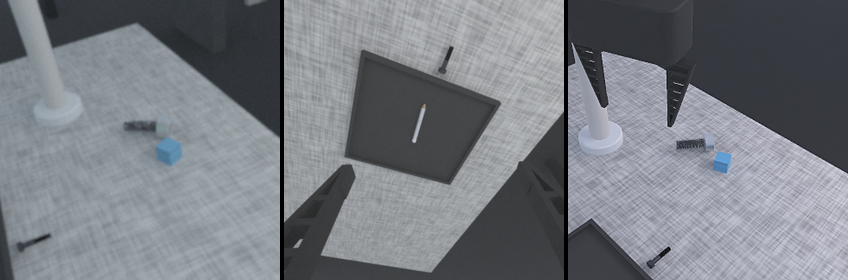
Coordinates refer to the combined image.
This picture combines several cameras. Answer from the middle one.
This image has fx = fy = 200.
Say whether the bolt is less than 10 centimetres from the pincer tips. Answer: No.
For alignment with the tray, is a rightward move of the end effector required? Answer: No.
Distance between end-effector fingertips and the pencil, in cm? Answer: The Euclidean distance from the gripper fingertips to the pencil is 30.2 centimetres.
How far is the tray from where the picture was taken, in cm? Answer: The depth of the tray is 39.2 centimetres.
